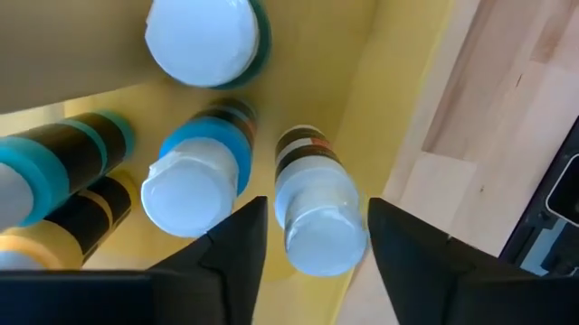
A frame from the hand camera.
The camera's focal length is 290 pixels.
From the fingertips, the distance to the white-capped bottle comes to 2.4 cm.
